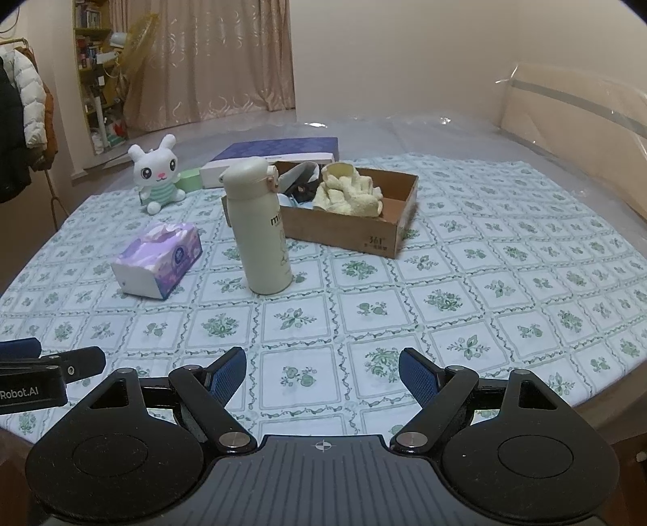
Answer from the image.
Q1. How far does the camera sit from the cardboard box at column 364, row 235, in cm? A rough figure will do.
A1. 46 cm.

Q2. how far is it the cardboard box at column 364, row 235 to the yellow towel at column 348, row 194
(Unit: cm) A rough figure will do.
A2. 9 cm.

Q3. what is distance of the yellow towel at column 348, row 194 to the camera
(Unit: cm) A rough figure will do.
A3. 51 cm.

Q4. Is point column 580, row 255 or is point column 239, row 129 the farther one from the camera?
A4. Point column 239, row 129.

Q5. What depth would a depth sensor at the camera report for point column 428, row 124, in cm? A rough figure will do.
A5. 125 cm.

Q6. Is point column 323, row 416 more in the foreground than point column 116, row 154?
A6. Yes.

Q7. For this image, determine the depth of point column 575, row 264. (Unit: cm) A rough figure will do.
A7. 44 cm.

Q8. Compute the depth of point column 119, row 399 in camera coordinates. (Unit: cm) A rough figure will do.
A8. 7 cm.

